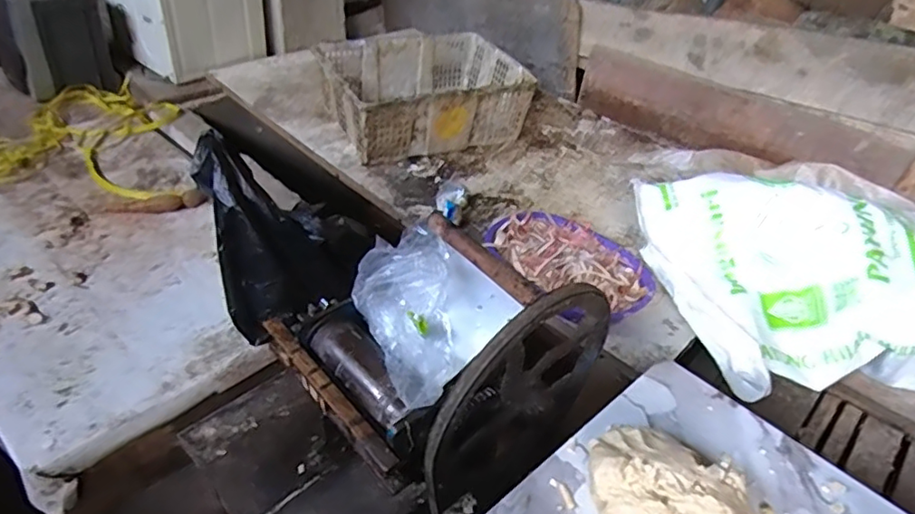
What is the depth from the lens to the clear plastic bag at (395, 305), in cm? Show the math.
Edges: (415, 225), (418, 407)
Real span across the view ≈ 19.1 cm
Span in pixels = √((418 - 415)² + (407 - 225)²) = 182 px
Focal length ≈ 590 px
Depth = focal length × real span / span in pixels = 590 × 19.1 / 182 = 61.9 cm
